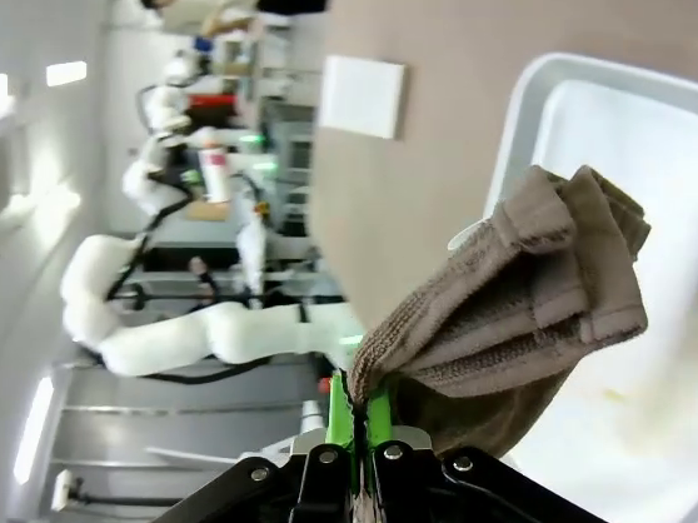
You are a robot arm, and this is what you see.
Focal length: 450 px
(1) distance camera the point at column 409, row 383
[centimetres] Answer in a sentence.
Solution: The point at column 409, row 383 sits about 14 cm away.
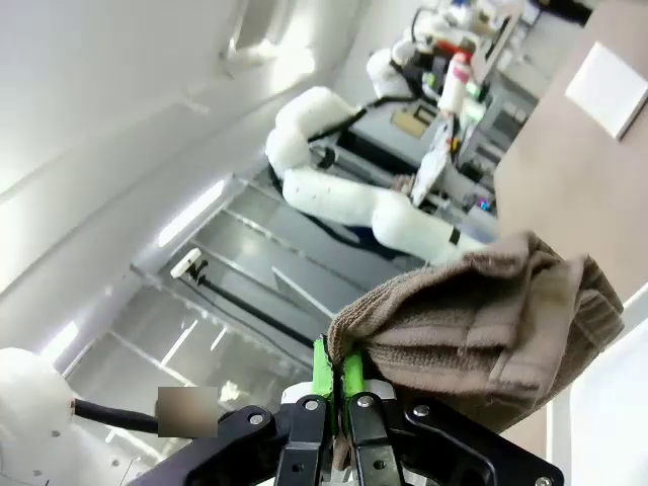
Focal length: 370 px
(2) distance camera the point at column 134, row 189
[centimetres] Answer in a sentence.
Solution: The point at column 134, row 189 sits about 239 cm away.
